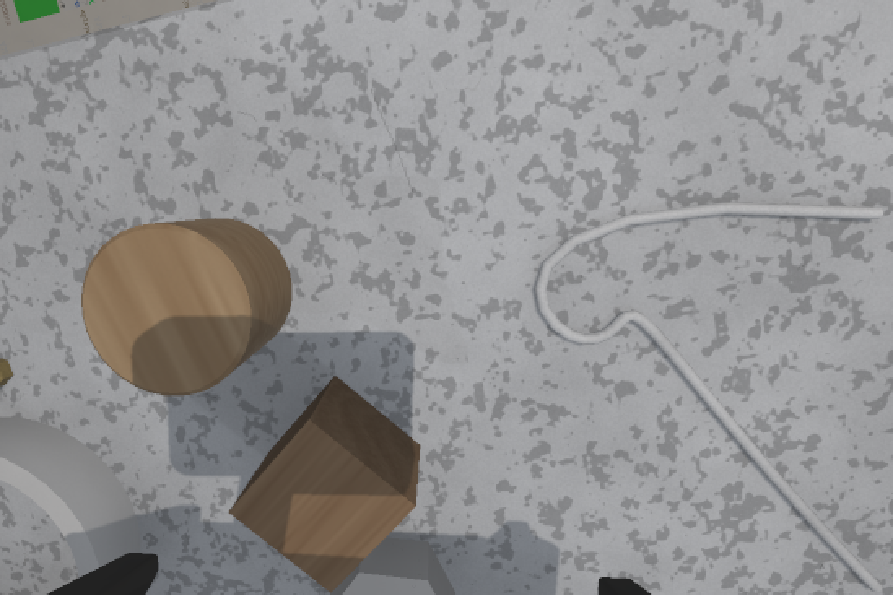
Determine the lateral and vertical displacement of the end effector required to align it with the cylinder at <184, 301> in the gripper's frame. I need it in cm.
5.0 left, 5.9 up

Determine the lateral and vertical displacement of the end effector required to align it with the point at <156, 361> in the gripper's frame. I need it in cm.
5.9 left, 4.3 up

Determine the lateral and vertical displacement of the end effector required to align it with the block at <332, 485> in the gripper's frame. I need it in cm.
1.4 left, 0.7 up

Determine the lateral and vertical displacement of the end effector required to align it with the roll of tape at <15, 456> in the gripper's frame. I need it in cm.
12.1 left, 0.2 up

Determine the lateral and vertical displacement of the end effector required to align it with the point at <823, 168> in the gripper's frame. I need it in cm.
12.6 right, 9.3 up

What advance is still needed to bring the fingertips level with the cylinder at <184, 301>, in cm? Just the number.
2.2

